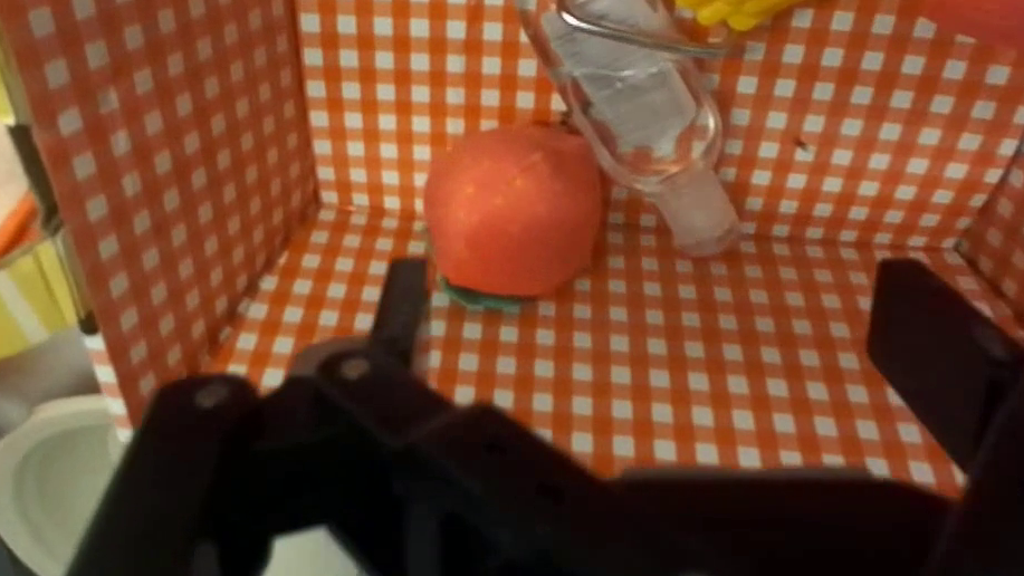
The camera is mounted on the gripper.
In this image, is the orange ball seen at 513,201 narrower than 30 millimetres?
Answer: no
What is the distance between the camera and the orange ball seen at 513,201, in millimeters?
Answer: About 214 millimetres.
